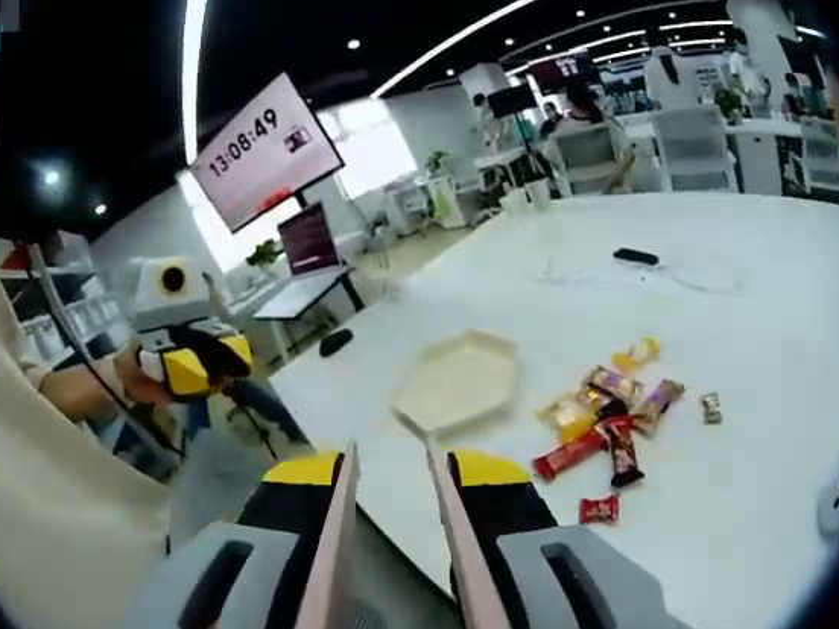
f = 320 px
Getting the dark phone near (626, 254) to the beige hexagonal tray near (461, 382) means moving it which way on screen, right or left?
Options: right | left
=> left
The candy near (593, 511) is fixed in place; which horizontal direction should the beige hexagonal tray near (461, 382) be shifted to reach it?
Options: left | right
=> right
Answer down or up: on screen, which way is the dark phone from the beige hexagonal tray near (461, 382)?
Options: down | up
=> up
The gripper's maximum opening is 11 centimeters. Is the beige hexagonal tray near (461, 382) too wide to go between the fingers?
Options: Yes | No
=> Yes
The dark phone is fixed. To meet it, should the candy go farther from the camera or closer to the camera? Reply with one of those two words.
Options: farther | closer
=> farther
Depth relative to the camera, the beige hexagonal tray near (461, 382) vs the candy: closer or farther?
Options: closer | farther
=> farther
If the robot picked up the beige hexagonal tray near (461, 382), which way would it have to carry it in the image to reach the candy, down or up?
Options: down | up
=> down
